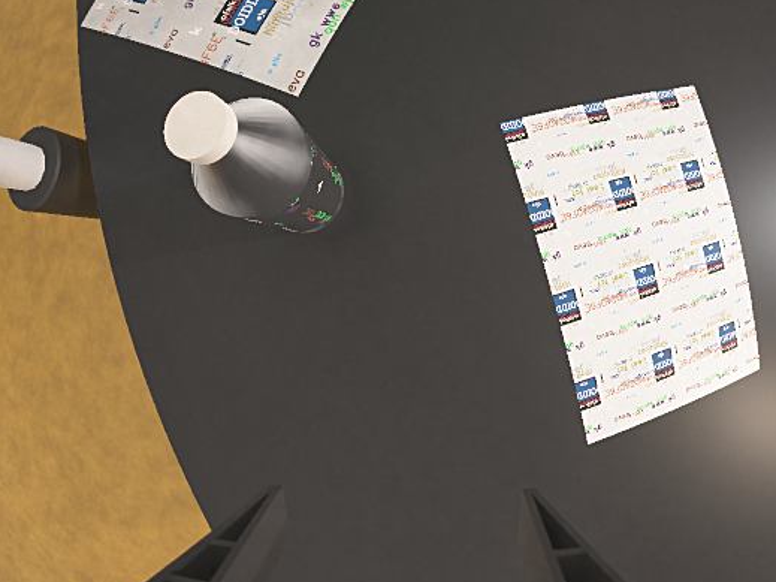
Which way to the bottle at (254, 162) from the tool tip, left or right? left
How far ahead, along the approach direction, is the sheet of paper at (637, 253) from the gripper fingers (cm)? 28.3cm
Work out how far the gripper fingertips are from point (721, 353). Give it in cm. 40.9cm
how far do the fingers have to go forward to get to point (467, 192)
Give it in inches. 11.0in
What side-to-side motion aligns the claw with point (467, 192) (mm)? right 35mm
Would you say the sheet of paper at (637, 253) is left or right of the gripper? right
